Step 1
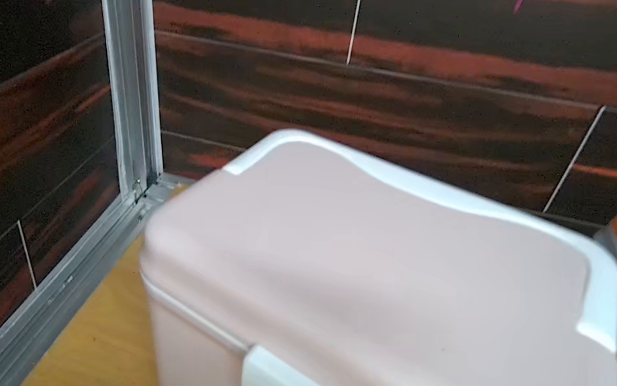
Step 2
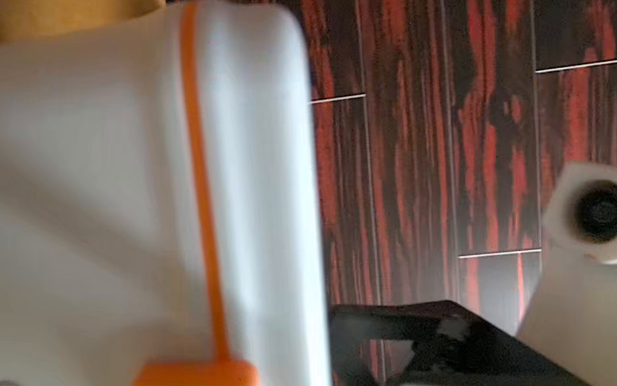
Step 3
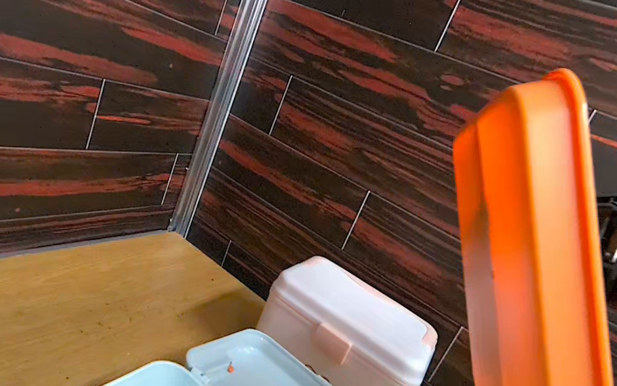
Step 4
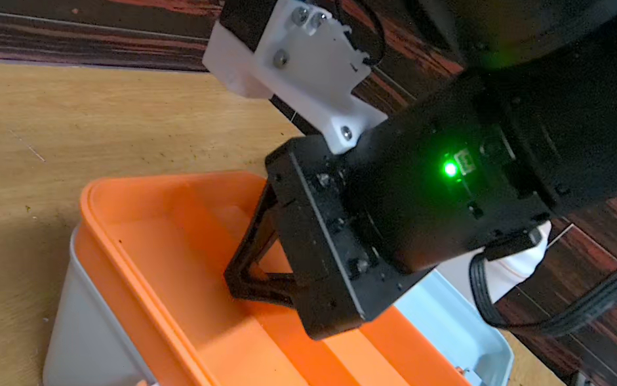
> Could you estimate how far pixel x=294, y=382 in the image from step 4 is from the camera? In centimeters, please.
23.2 cm
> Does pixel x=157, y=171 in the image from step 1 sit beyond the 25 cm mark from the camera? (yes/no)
yes
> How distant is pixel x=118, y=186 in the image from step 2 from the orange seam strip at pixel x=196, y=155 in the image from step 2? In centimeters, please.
2.0 cm
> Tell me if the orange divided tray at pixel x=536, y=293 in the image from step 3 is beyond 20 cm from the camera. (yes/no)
yes
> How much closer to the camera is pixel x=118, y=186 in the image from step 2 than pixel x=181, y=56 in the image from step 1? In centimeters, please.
37.8 cm
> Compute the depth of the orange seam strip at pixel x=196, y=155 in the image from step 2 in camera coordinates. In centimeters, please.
9.5 cm
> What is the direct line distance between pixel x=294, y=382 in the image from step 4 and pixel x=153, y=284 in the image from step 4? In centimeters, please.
9.0 cm
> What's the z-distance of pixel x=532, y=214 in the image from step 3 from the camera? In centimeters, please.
24.8 cm
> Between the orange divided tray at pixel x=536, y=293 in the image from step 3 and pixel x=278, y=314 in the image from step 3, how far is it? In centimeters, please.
36.7 cm
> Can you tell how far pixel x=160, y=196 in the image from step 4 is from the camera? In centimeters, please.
23.9 cm
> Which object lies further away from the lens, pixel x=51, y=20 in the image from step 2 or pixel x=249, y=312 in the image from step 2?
pixel x=51, y=20 in the image from step 2
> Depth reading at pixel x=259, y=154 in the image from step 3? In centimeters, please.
87.0 cm
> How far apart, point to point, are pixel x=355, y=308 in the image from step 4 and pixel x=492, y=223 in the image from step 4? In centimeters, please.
5.0 cm
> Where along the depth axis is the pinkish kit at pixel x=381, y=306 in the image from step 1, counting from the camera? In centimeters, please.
18.9 cm
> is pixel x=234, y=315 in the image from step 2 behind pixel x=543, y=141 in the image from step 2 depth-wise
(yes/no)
no
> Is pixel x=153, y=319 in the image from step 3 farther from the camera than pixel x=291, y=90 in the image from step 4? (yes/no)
yes
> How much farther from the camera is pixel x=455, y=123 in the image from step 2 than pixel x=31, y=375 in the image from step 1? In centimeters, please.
35.1 cm
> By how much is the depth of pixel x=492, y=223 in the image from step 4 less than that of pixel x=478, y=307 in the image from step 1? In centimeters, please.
4.7 cm
